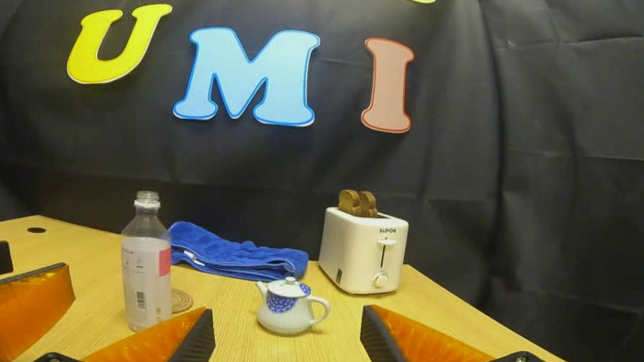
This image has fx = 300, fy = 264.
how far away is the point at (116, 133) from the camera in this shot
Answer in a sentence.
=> The camera is separated from the point at (116, 133) by 0.610 meters.
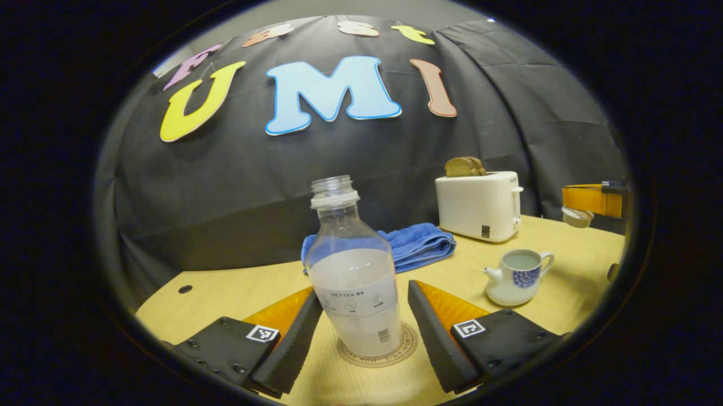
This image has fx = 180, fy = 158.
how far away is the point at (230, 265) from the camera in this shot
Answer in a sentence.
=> The camera is separated from the point at (230, 265) by 0.403 meters.
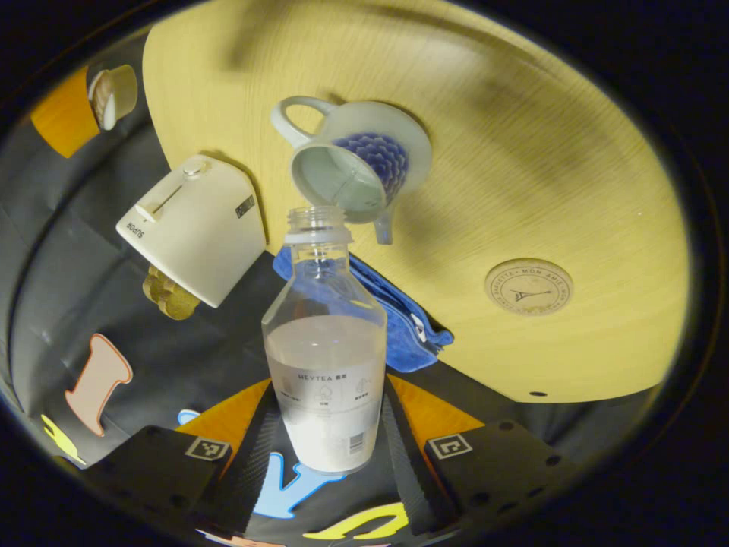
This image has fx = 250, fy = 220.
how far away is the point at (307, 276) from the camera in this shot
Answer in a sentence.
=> The camera is separated from the point at (307, 276) by 0.102 meters.
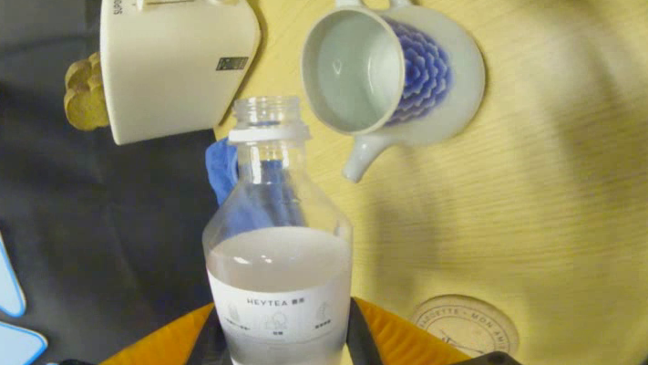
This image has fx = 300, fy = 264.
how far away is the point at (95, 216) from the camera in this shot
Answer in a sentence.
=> The camera is separated from the point at (95, 216) by 0.304 meters.
